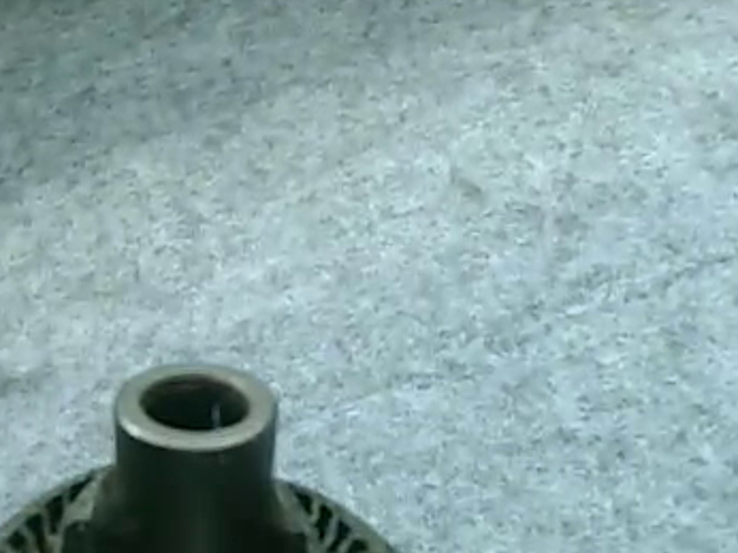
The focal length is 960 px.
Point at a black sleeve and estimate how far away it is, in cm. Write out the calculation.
Pixel: (193, 509)
Opposite edges: (84, 526), (293, 526)
Apparent size = 293 - 84 = 209 px
Actual size ≈ 2.3 cm
Depth = focal length × actual size / apparent size = 960 × 2.3 / 209 = 10.6 cm
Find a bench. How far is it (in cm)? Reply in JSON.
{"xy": [502, 122], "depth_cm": 27.3}
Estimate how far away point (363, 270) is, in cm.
24.6
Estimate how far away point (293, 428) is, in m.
0.220
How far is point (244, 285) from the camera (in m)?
0.248
